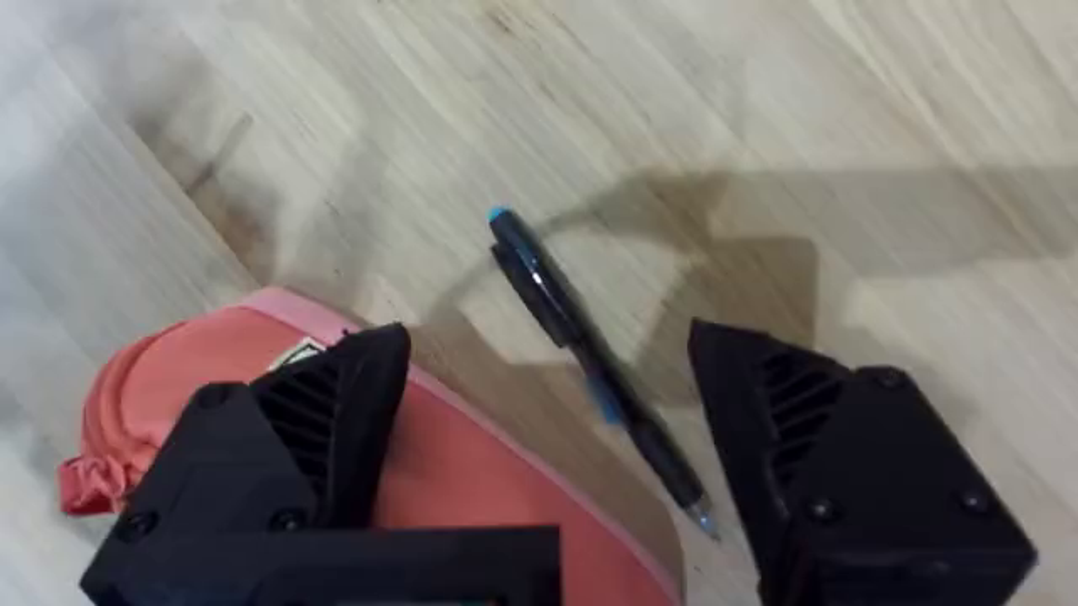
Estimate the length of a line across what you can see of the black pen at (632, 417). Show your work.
Actual size ≈ 14.9 cm
Opposite edges: (490, 212), (715, 537)
Size in pixels = sqrt((715 - 490)^2 + (537 - 212)^2) = 395 px
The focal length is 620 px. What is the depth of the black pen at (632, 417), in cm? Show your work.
Distance from the camera = focal length * actual size / size in pixels = 620 * 14.9 / 395 = 23.4 cm
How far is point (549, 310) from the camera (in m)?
0.23
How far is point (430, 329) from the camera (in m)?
0.25
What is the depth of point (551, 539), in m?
0.11
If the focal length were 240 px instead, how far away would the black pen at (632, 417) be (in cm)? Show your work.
Distance from the camera = focal length * actual size / size in pixels = 240 * 14.9 / 395 = 9.1 cm
